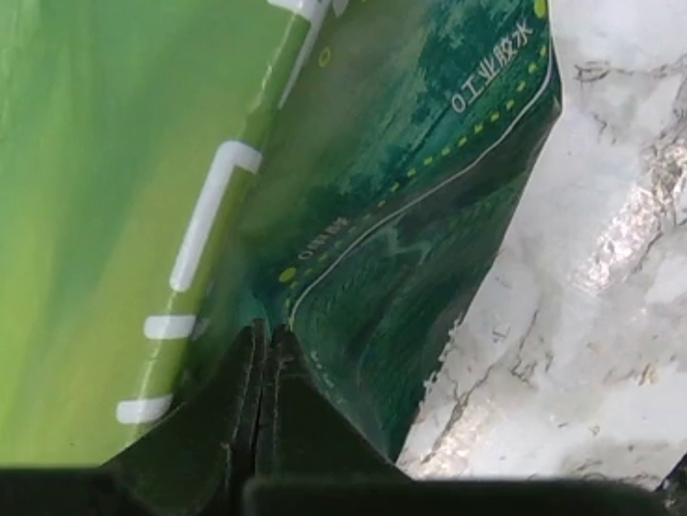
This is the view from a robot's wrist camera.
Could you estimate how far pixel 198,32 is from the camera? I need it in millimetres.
112 millimetres

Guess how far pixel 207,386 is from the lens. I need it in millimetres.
109 millimetres

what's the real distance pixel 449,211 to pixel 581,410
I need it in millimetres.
140 millimetres

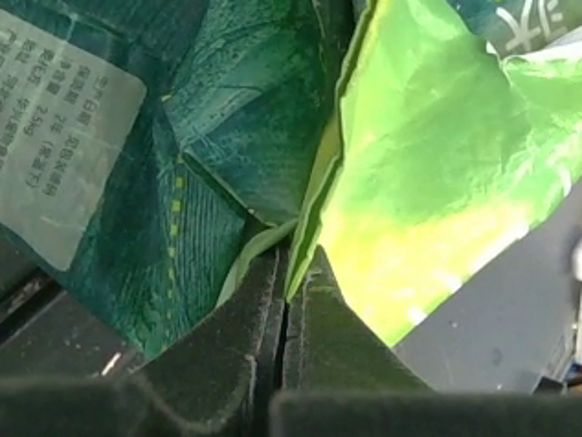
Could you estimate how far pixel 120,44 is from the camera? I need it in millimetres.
137 millimetres

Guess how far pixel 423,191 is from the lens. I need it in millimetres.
170 millimetres

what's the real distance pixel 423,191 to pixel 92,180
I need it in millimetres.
75 millimetres

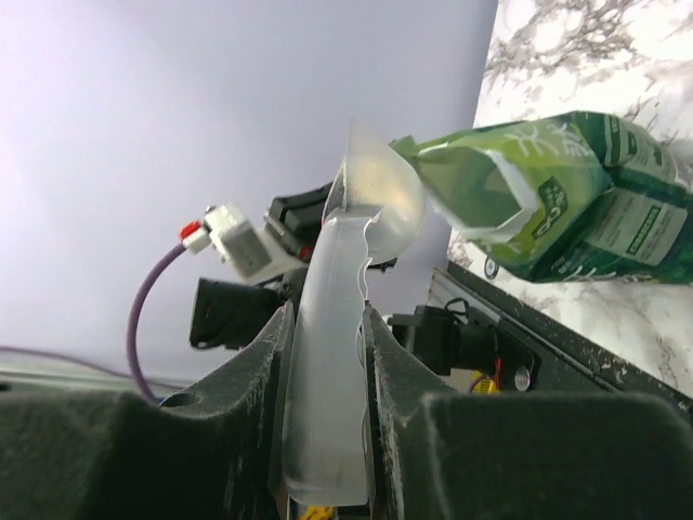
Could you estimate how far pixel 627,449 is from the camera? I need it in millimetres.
31 millimetres

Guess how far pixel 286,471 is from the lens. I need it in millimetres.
103 millimetres

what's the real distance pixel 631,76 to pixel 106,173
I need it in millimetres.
781 millimetres

